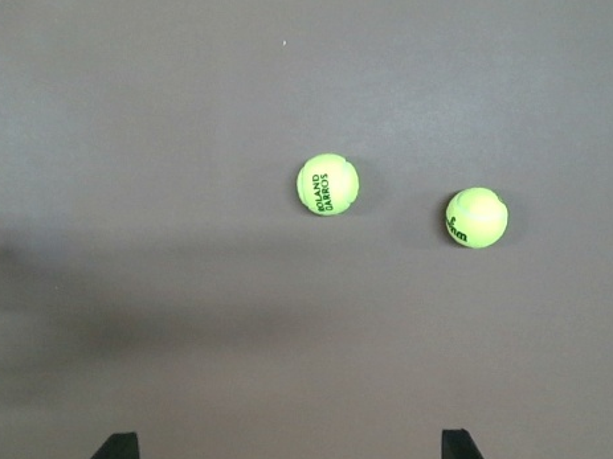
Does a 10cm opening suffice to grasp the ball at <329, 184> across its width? Yep
